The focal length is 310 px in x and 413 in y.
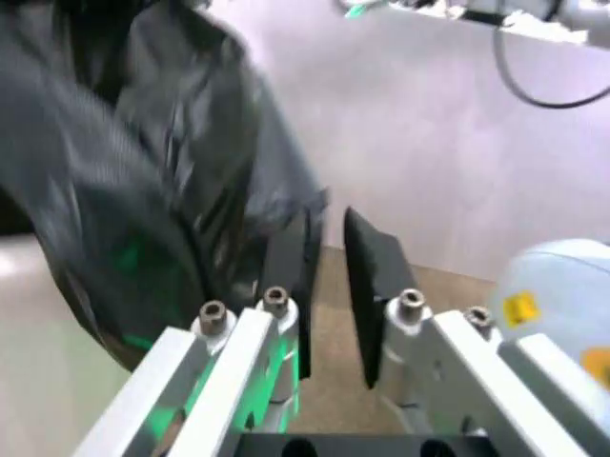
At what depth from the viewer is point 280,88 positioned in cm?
61.4

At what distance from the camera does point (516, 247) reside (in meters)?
0.692

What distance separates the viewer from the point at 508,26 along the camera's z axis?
1.746 ft
